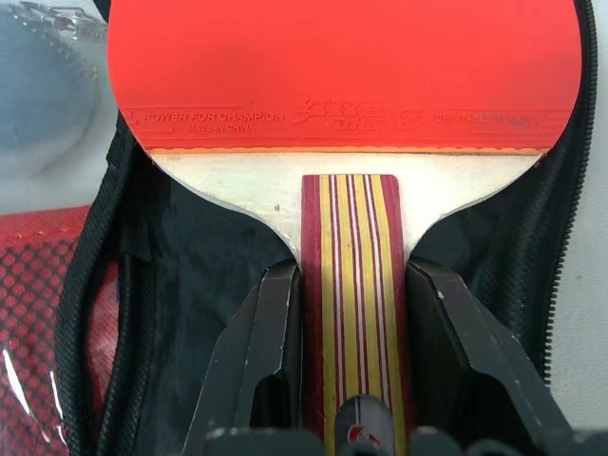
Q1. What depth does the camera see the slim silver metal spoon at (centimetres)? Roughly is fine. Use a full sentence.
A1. I can't answer that: there isn't a slim silver metal spoon in the photo.

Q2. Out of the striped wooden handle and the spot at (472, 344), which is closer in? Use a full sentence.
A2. The nearer to the camera, of the striped wooden handle and the spot at (472, 344), is the spot at (472, 344).

